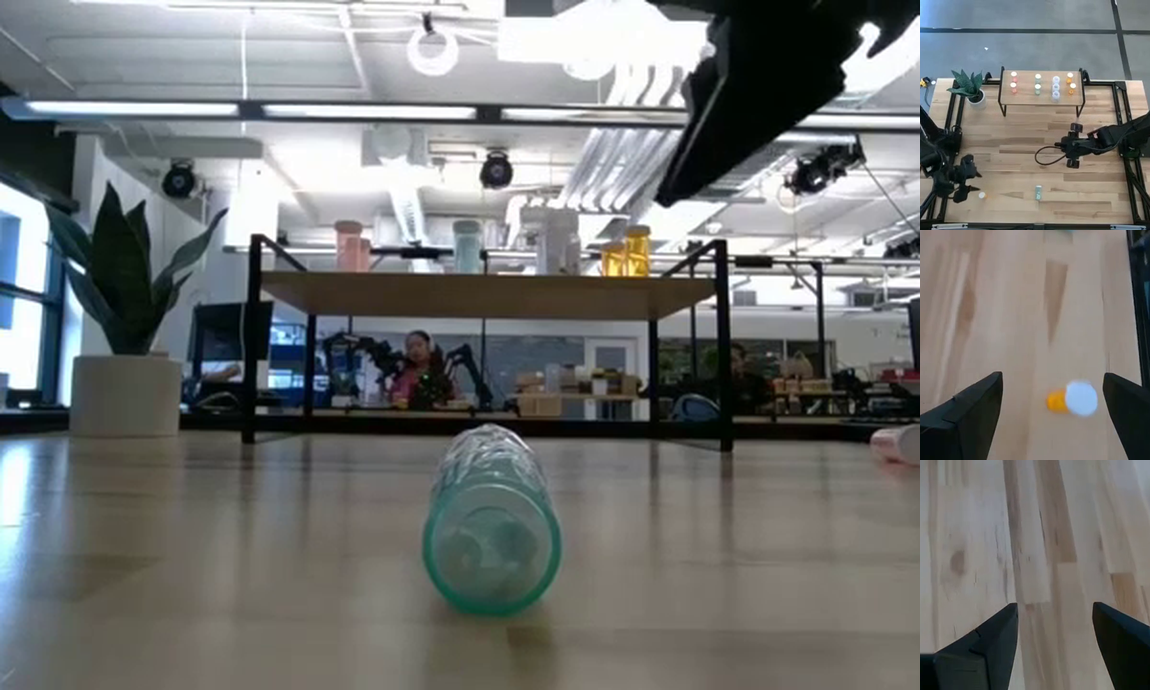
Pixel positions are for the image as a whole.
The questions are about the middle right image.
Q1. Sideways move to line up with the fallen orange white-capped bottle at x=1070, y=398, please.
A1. Right by 15 millimeters.

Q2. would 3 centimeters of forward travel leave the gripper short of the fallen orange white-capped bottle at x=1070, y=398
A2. Yes.

